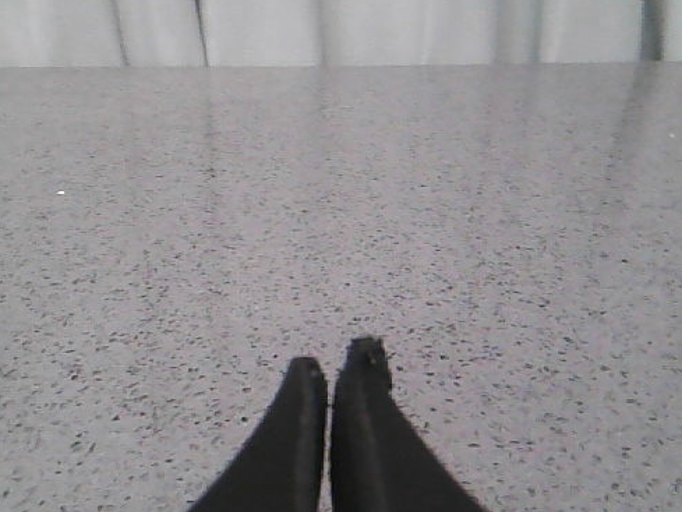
[request] Less than 9 inches between the lens and the point at (664, 226)? (Y/N)
[reply] N
[request] Could you tell me how far apart the point at (73, 338) and the point at (664, 226) really are? [inches]
[reply] 10.7 inches
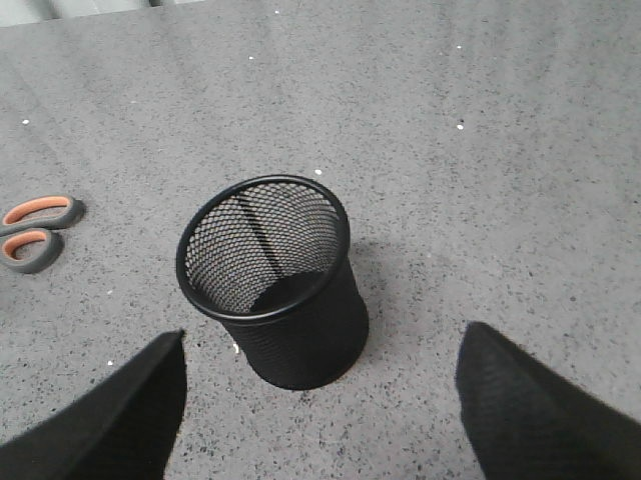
[request] Less than 2 inches between the lens and the point at (573, 395)? (Y/N)
[reply] N
[request] Could you tell me how far apart the point at (423, 409) and the point at (179, 200) really are? [inches]
[reply] 10.1 inches
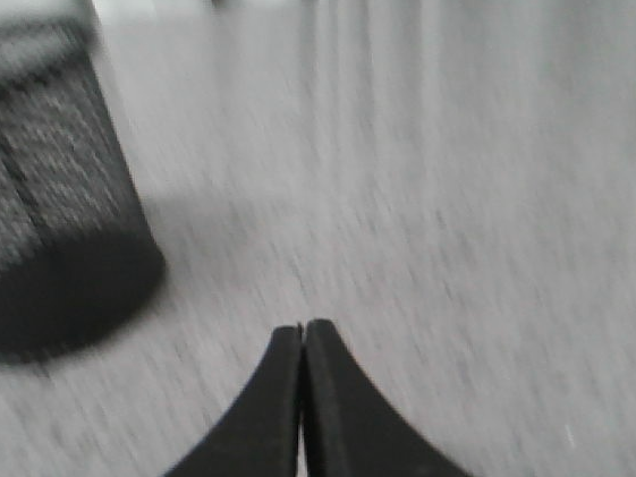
[request] Less than 11 inches between the lens and the point at (129, 27)? (Y/N)
[reply] N
[request] Could you tell me how far apart the point at (295, 103) and the point at (246, 172) really are? [inches]
[reply] 3.6 inches
